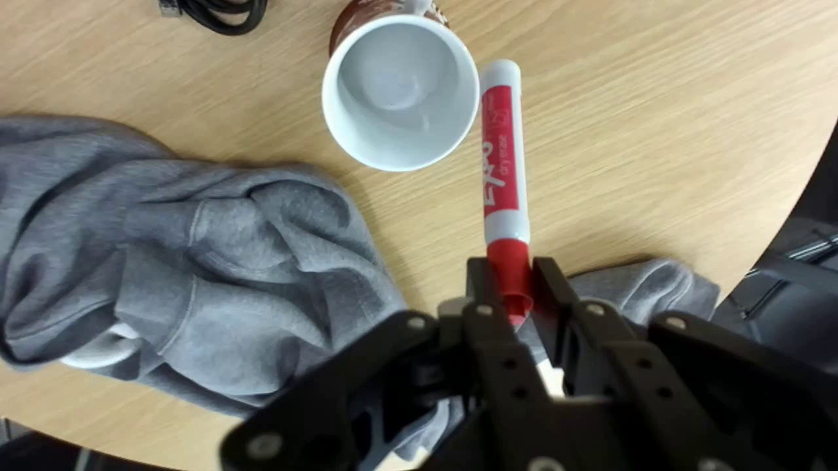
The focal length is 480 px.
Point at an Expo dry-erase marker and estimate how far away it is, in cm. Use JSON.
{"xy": [505, 197], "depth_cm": 17.1}
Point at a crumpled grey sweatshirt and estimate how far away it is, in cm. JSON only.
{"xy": [248, 295], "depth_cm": 36.9}
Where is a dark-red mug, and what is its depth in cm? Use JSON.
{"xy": [406, 130], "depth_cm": 34.3}
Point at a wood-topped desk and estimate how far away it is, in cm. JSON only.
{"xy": [687, 130], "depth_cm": 41.9}
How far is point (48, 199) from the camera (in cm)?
32.2
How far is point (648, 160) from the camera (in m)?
0.433
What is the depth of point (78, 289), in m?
0.336
